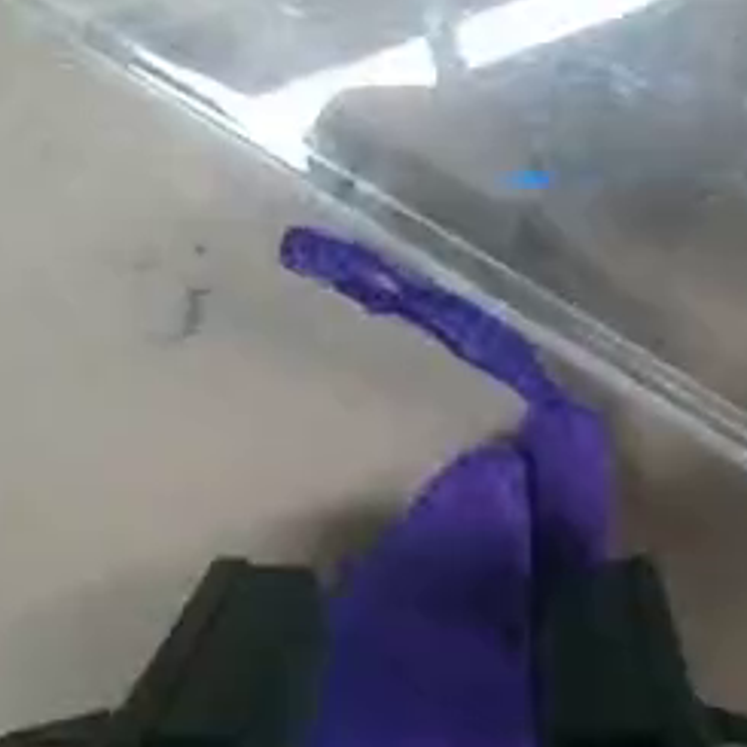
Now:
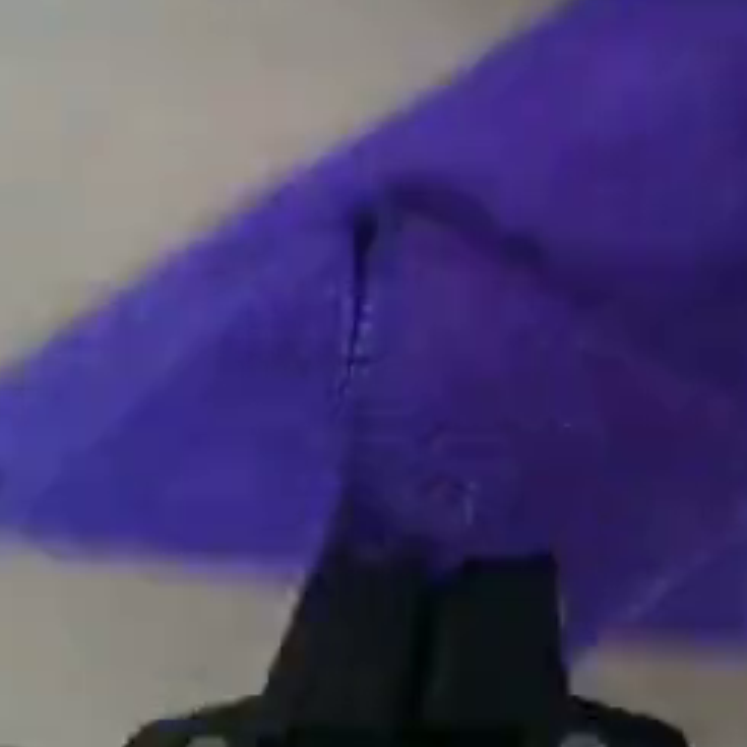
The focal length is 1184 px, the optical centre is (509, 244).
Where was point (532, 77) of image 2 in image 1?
out of view
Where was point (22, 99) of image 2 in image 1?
out of view
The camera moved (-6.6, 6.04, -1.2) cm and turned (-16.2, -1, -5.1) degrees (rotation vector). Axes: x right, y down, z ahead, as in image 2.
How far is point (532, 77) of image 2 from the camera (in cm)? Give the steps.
Match in image 1: out of view, so can't triangulate
Depth by eye ≈ 23.8 cm
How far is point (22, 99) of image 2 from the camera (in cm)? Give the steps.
Match in image 1: out of view, so can't triangulate
Depth by eye ≈ 24.8 cm
